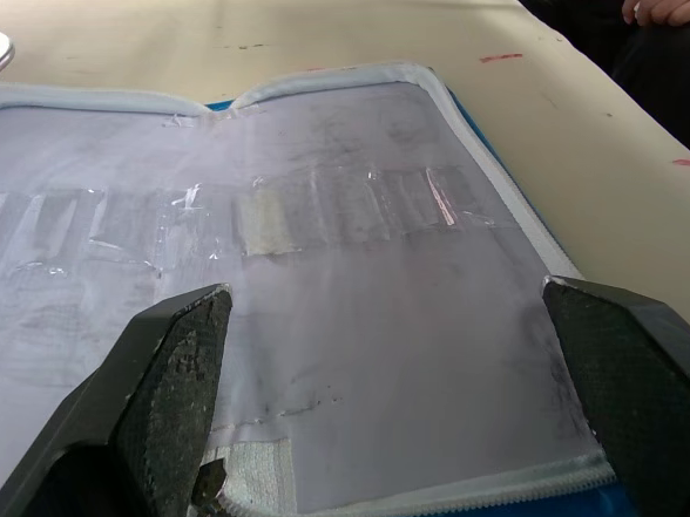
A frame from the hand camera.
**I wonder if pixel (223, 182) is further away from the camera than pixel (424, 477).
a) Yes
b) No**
a)

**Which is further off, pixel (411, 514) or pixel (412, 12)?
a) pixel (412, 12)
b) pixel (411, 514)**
a)

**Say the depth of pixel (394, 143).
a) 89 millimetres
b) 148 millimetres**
b)

